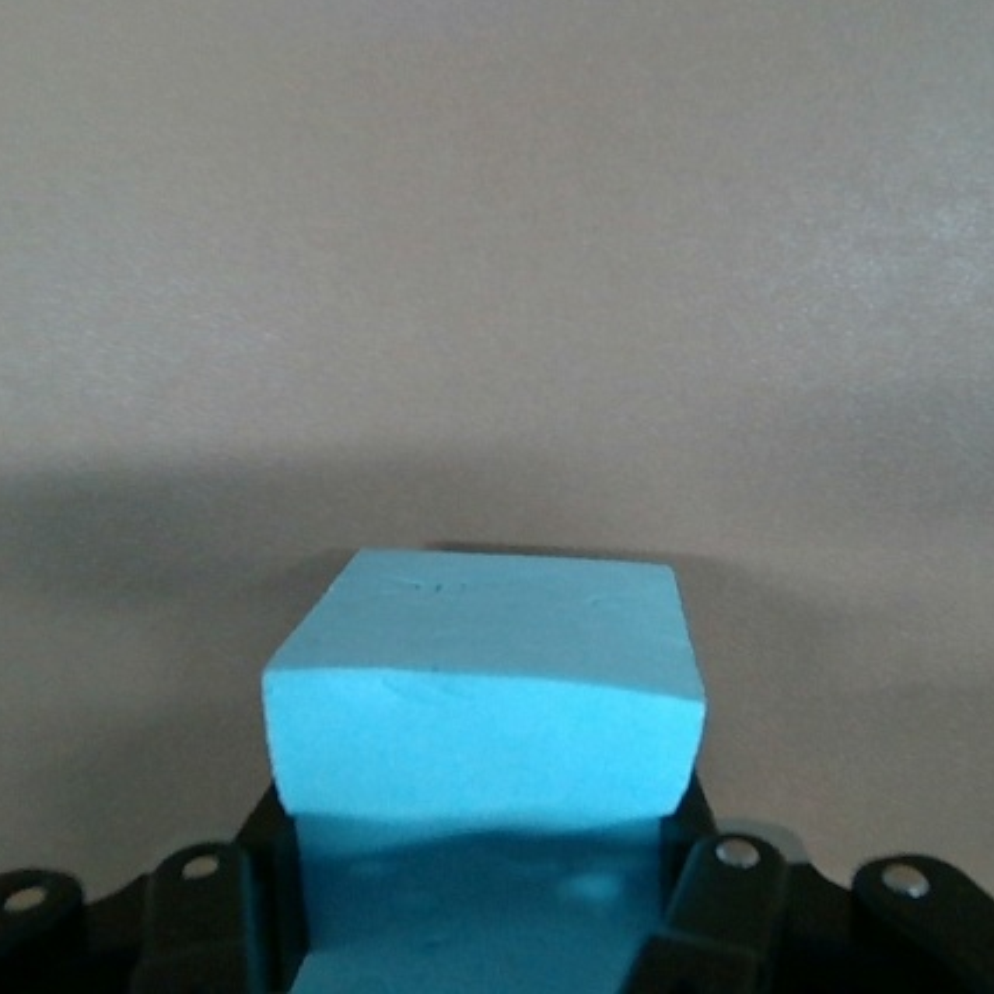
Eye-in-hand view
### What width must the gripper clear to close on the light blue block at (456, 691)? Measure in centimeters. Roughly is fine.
Around 6 centimetres across.

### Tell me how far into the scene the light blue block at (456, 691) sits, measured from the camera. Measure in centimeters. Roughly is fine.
Roughly 12 centimetres from the viewpoint.

